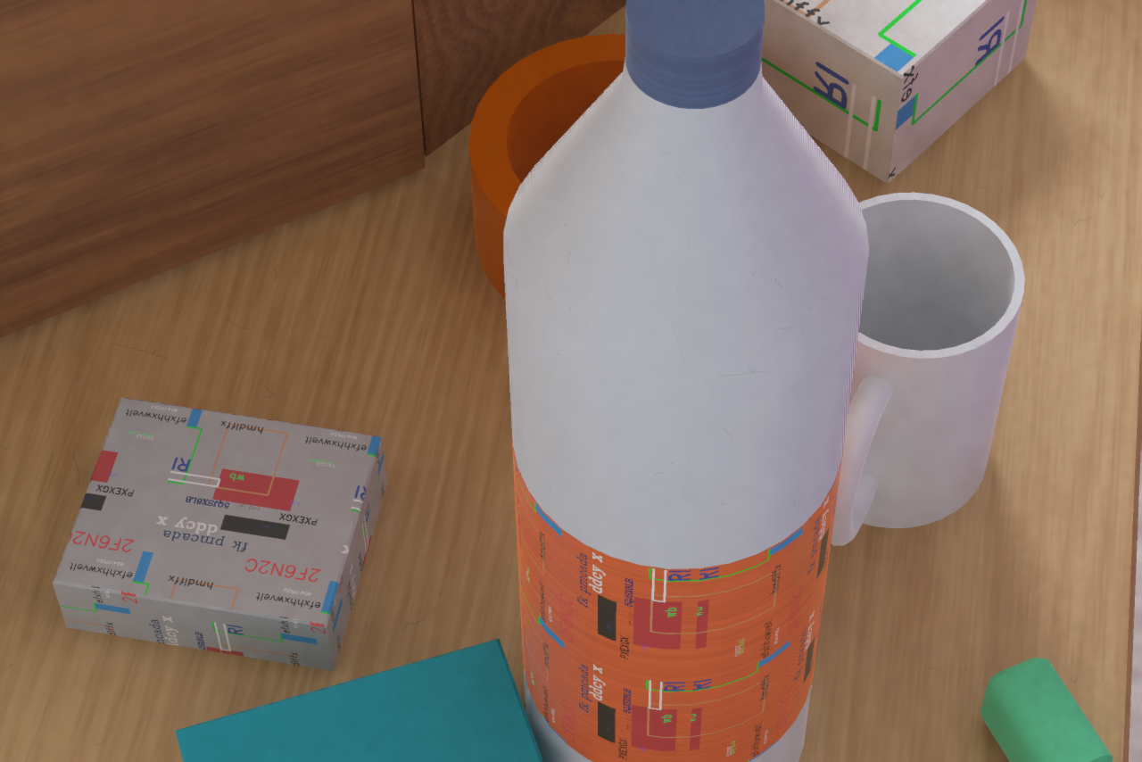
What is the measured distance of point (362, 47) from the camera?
2.839 ft

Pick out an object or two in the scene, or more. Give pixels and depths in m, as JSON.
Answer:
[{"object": "bottle", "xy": [679, 401], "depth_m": 0.586}, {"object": "box", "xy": [223, 534], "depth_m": 0.803}]

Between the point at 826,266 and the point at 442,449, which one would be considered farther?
the point at 442,449

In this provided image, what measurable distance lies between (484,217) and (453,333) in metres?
0.04

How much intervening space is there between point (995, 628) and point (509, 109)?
24.6 cm

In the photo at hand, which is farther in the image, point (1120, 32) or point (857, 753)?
point (1120, 32)

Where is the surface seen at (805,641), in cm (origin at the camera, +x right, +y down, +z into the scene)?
(6.6, 7.3, 71.1)

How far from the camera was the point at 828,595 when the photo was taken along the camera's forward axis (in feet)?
2.69

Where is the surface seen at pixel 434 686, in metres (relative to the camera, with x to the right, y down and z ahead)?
(-0.041, 0.092, 0.761)

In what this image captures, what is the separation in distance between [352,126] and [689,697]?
28.6 centimetres

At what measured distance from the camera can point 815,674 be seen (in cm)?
80.3

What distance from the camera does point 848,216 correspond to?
598mm

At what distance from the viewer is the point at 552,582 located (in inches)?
26.70

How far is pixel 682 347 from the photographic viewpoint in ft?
1.90

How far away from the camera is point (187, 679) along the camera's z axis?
80.4 centimetres

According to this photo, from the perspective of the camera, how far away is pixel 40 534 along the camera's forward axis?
0.84 metres

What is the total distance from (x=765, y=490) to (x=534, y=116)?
12.20 inches

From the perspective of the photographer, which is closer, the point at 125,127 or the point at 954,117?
the point at 125,127
